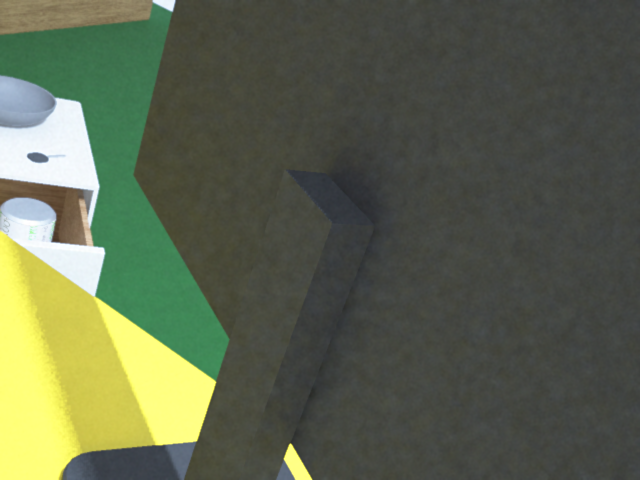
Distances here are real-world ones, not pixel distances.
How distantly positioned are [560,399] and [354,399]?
0.441 ft

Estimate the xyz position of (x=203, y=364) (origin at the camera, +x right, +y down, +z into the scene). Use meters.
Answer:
(-0.319, 0.341, 2.306)

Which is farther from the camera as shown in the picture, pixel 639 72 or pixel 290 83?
pixel 290 83

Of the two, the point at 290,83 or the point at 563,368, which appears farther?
the point at 290,83

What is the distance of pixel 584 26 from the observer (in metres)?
0.31

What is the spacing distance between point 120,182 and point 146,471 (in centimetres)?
261.1

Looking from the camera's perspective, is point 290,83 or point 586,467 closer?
point 586,467

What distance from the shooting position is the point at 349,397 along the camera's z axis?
0.43 m

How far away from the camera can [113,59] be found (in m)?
4.28

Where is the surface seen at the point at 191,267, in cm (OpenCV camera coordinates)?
(-9.1, 2.0, 59.9)

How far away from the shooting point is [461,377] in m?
0.36

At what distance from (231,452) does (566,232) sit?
0.25 metres

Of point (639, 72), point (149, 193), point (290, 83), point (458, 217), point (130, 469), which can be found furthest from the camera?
point (149, 193)

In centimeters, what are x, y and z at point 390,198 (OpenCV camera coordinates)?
(3.4, -2.0, 40.3)

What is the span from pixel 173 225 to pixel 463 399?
13.12 inches

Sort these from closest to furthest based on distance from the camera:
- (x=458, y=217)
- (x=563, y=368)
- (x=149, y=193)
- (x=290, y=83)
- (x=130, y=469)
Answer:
(x=563, y=368) → (x=458, y=217) → (x=290, y=83) → (x=130, y=469) → (x=149, y=193)

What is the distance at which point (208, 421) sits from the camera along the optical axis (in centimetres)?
50.4

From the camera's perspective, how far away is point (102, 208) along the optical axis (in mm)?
2891

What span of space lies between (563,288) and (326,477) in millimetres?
189

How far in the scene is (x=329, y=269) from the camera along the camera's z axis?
0.41m

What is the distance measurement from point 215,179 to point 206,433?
17.0 cm

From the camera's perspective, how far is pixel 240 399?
470mm

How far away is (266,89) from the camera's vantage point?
0.51m
